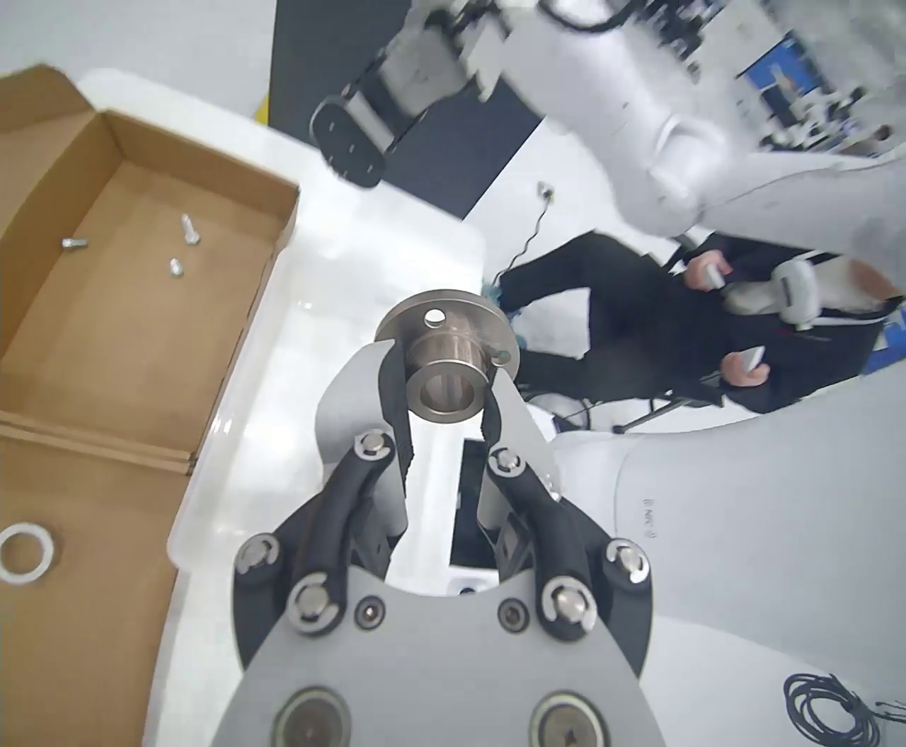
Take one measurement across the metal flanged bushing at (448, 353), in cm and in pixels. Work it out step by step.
True size ≈ 4.2 cm
Edge pixels: (406, 374), (508, 324)
Apparent size = √((508 − 406)² + (374 − 324)²) = 114 px
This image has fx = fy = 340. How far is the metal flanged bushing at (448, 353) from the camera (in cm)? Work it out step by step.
Distance = focal length × true size ÷ apparent size = 340 × 4.2 ÷ 114 = 12.5 cm
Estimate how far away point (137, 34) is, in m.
1.124
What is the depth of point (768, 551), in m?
0.250
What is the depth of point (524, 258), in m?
1.715
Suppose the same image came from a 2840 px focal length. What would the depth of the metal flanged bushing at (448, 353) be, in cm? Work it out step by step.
Distance = focal length × true size ÷ apparent size = 2840 × 4.2 ÷ 114 = 104.6 cm
